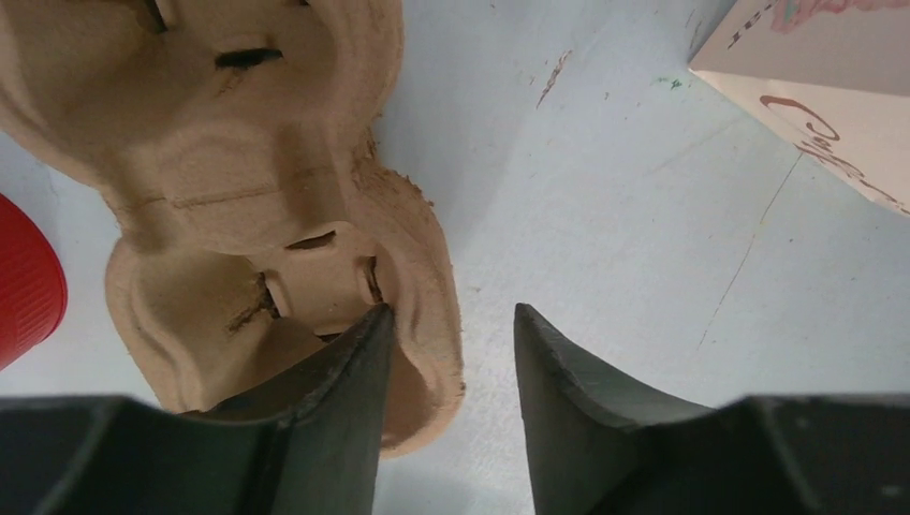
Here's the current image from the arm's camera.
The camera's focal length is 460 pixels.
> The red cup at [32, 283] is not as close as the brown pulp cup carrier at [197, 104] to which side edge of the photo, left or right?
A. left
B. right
B
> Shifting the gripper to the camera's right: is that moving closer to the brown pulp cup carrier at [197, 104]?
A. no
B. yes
A
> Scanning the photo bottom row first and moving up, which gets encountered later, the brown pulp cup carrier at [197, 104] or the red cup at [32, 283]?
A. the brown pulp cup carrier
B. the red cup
A
